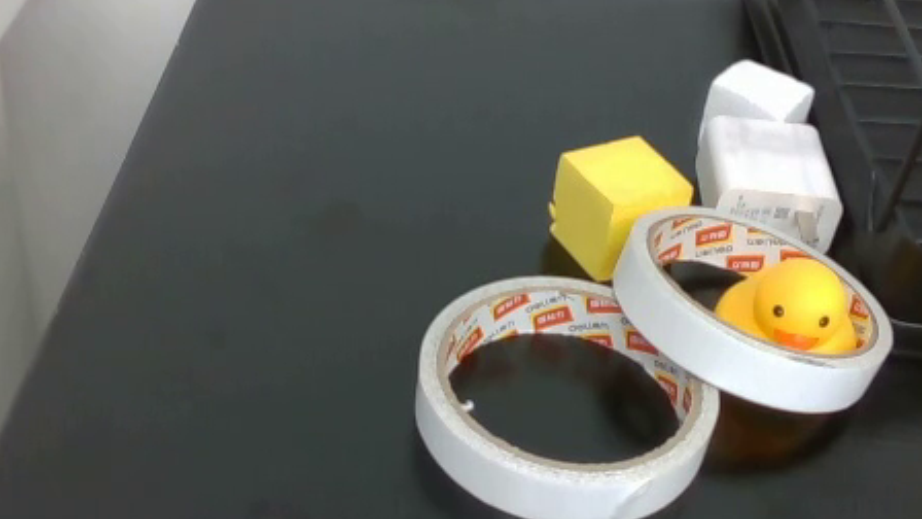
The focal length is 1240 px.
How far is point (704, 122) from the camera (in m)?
0.51
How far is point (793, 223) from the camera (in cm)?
46.5
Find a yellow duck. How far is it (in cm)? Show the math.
Location: (789, 305)
Edge pixels: (737, 282), (850, 320)
Span in pixels = √((850 - 737)² + (320 - 282)²) = 119 px
Real span ≈ 4.0 cm
Depth = focal length · real span / span in pixels = 1240 · 4.0 / 119 = 41.7 cm
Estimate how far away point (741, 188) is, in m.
0.46
